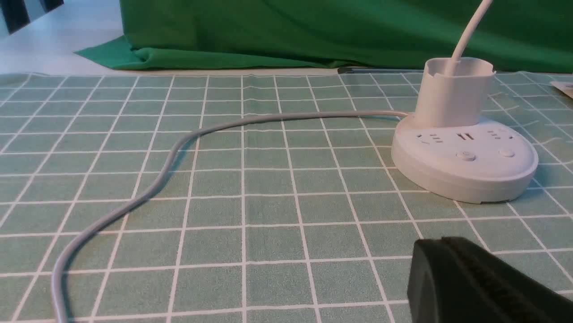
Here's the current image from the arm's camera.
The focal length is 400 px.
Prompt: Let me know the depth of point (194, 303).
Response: Approx. 27.6 centimeters.

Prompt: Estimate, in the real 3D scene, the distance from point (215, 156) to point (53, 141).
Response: Approx. 18.0 centimeters.

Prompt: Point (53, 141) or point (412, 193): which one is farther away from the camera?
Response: Point (53, 141).

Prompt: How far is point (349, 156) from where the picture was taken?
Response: Approx. 43.0 centimeters.

